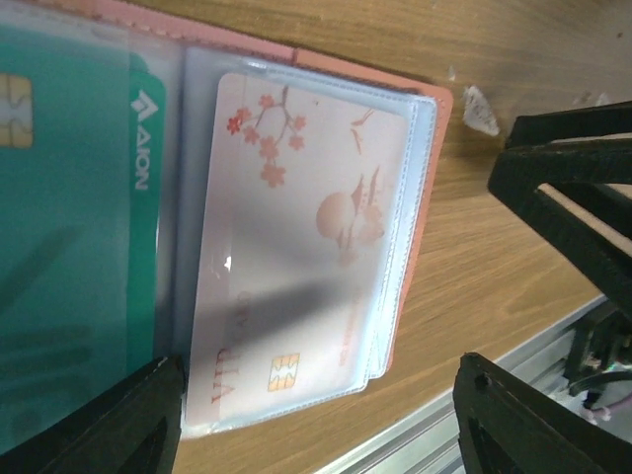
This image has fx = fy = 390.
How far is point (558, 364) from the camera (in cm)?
29.4
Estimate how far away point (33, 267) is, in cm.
7.1
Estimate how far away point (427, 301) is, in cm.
16.3
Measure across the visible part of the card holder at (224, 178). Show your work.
Real size ≈ 9.9 cm
Opposite edges: (225, 31), (225, 429)
Apparent size = 429 - 31 = 398 px
